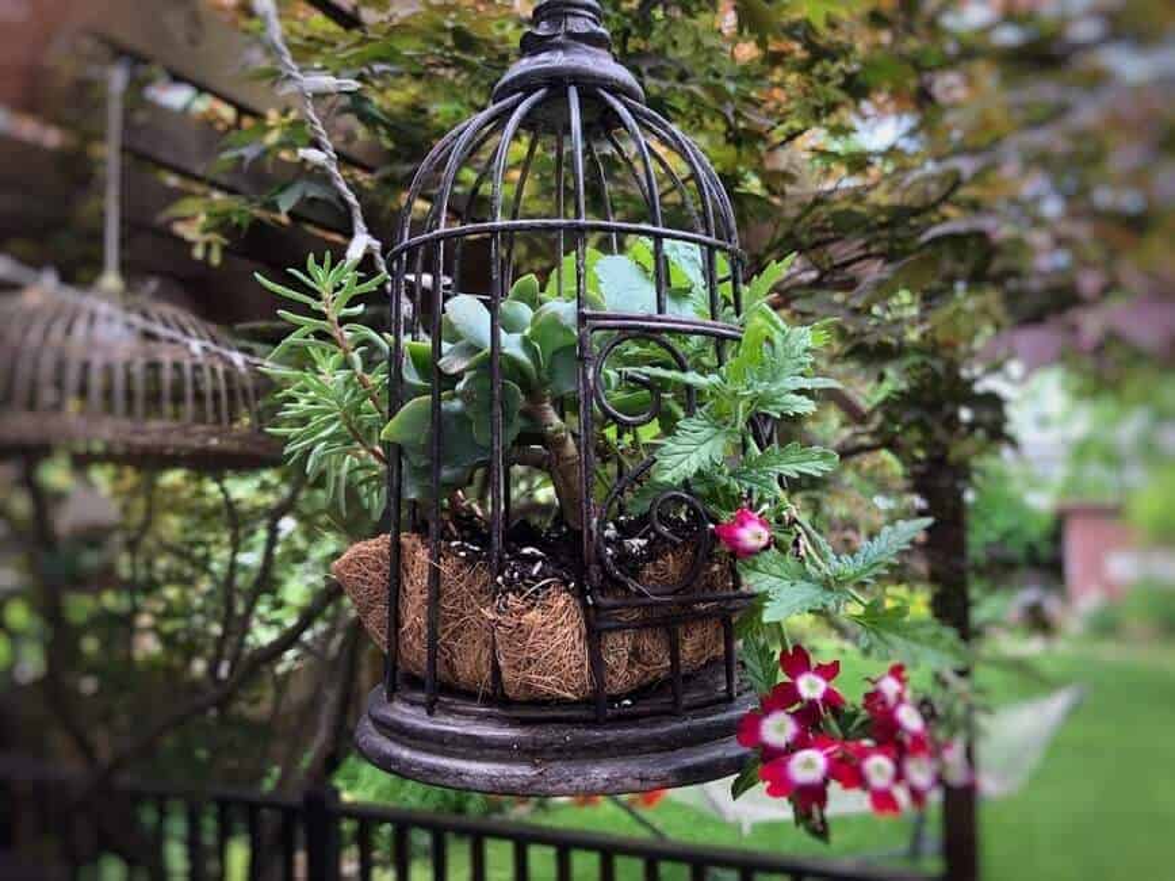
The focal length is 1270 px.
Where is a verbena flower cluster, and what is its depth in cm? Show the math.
Location: (846, 740)
Opposite edges: (746, 716), (968, 773)
Size in the image = √((968 − 746)² + (773 − 716)²) = 229 px
Real size ≈ 7.8 cm
Depth = focal length × real size / size in the image = 1270 × 7.8 / 229 = 43.3 cm
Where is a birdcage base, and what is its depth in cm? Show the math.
Location: (550, 744)
Opposite edges: (355, 739), (745, 750)
Size in the image = √((745 − 355)² + (750 − 739)²) = 390 px
Real size ≈ 13.5 cm
Depth = focal length × real size / size in the image = 1270 × 13.5 / 390 = 44.0 cm
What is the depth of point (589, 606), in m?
0.44
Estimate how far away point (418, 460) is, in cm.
47.2
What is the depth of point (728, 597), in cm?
45.8
